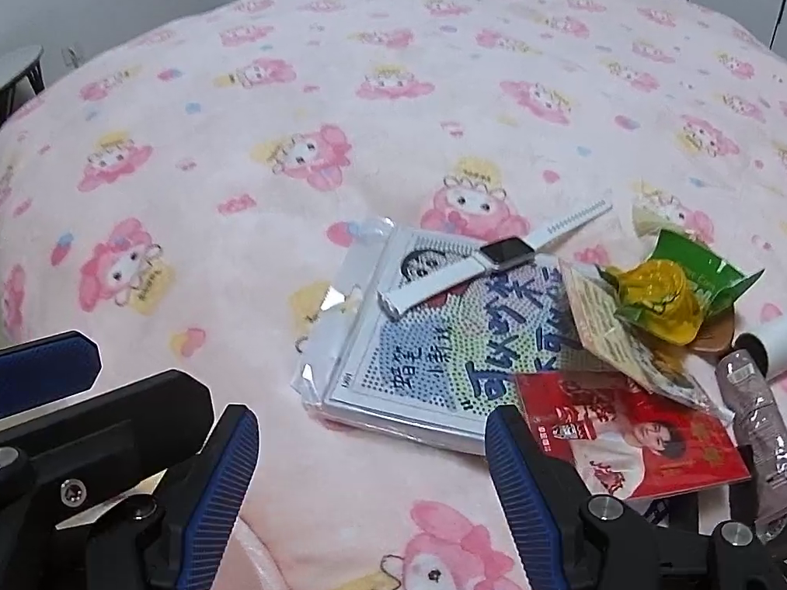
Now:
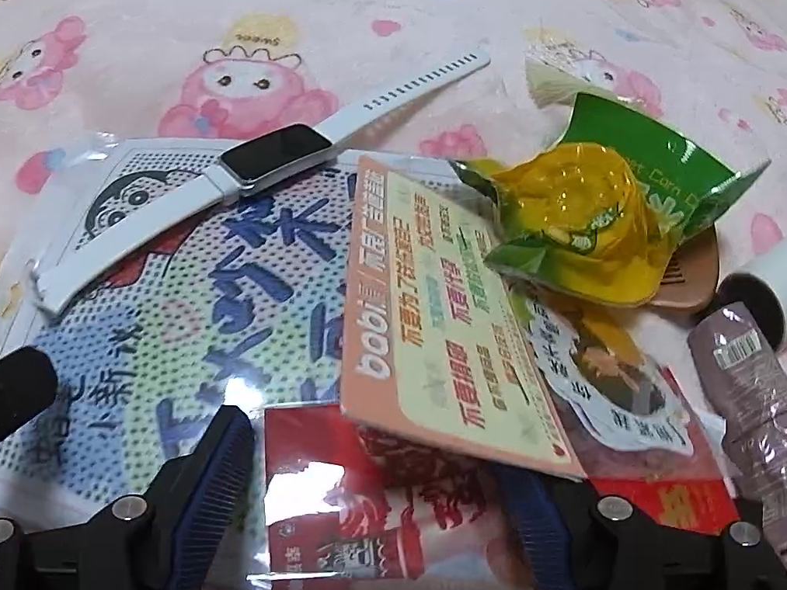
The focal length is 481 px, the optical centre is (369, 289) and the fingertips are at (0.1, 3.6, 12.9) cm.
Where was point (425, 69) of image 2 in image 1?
[576, 209]
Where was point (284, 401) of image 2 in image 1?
[527, 366]
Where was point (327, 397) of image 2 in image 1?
[546, 367]
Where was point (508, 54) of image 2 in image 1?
[622, 201]
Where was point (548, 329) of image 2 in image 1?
[640, 349]
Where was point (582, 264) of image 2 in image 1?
[658, 319]
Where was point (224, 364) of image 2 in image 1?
[497, 348]
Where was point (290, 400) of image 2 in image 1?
[530, 366]
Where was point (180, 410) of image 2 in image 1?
[478, 366]
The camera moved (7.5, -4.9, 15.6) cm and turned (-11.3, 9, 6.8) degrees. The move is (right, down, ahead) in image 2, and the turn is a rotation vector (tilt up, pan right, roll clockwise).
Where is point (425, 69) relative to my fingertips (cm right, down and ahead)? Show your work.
In image 1: (576, 209)
Lens distortion: too large to triangulate
Depth ≈ 22.3 cm
Right of the camera ≈ 2.8 cm
Down from the camera ≈ -11.1 cm
From the fingertips = (right, down, depth) − fingertips = (2.8, -11.1, 22.3) − (0.1, 3.6, 12.9) = (2.7, -14.7, 9.4) cm
If I closed now, would that point be between the fingertips? no
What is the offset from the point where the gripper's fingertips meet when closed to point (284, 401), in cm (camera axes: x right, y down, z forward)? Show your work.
In image 1: (527, 366)
Lens distortion: too large to triangulate
Depth ≈ 13.1 cm
Right of the camera ≈ -2.4 cm
Down from the camera ≈ 3.2 cm
From the fingertips = (right, down, depth) − fingertips = (-2.4, 3.2, 13.1) − (0.1, 3.6, 12.9) = (-2.5, -0.4, 0.2) cm
If I closed now, would that point be between the fingertips? maybe
